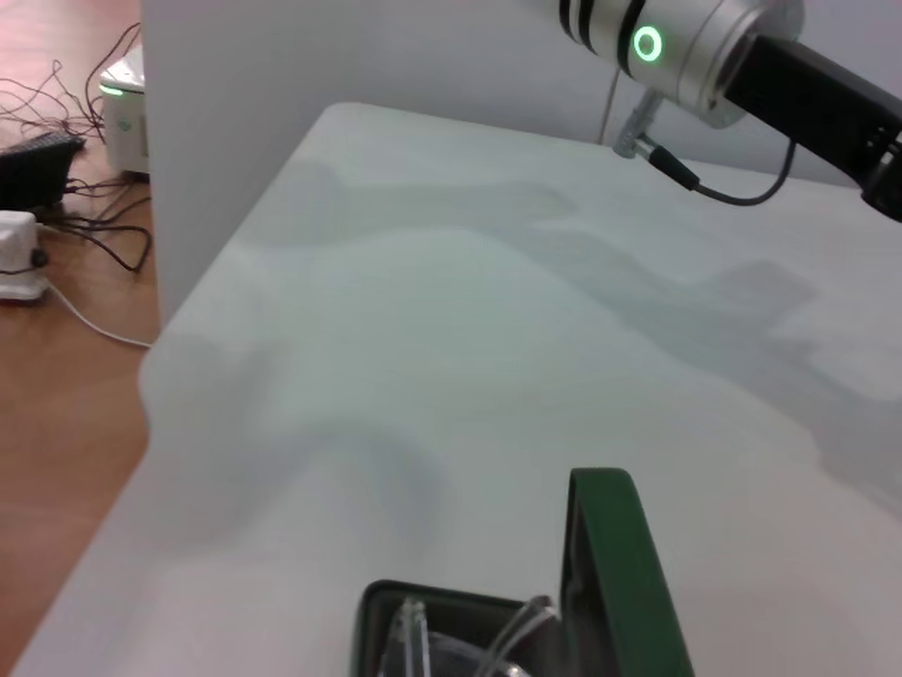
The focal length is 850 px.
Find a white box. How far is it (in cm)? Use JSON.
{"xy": [17, 257], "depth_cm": 146.3}
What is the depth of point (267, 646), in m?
0.274
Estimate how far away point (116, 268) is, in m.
1.628
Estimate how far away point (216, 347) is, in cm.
39.3
